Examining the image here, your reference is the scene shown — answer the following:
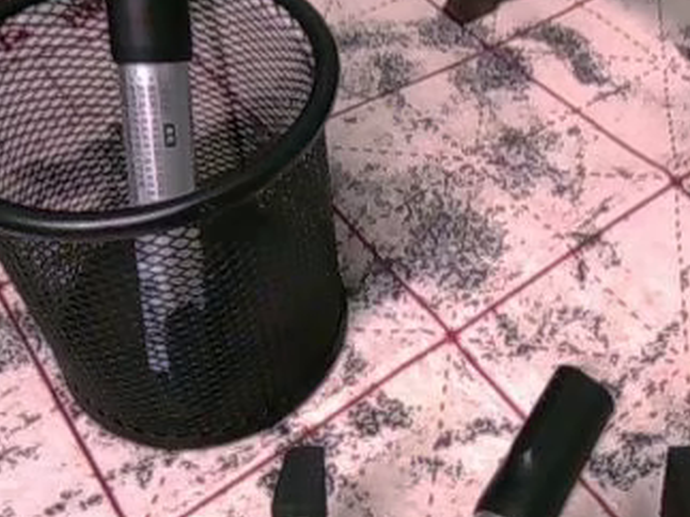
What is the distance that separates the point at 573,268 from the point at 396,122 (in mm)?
88

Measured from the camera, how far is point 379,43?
0.336 meters

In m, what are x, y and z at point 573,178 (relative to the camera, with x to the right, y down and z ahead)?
(0.079, -0.028, 0.284)

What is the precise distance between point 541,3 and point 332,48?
0.629 ft

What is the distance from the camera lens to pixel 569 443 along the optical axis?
21.2cm

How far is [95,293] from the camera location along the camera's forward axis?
0.184 metres

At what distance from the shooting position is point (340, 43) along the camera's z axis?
338 mm

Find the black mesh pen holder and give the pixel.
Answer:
[240, 274]

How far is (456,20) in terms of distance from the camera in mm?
342

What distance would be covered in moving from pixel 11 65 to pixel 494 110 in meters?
0.166

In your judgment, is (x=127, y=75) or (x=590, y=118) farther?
(x=590, y=118)

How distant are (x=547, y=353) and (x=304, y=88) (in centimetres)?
10.5

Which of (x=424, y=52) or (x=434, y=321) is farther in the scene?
(x=424, y=52)

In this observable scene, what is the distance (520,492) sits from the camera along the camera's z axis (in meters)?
0.205

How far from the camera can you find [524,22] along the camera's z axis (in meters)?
0.339

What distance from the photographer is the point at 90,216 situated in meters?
0.161

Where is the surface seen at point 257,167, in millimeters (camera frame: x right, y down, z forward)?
(-17, -18, 167)

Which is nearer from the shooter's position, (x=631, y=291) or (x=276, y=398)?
(x=276, y=398)
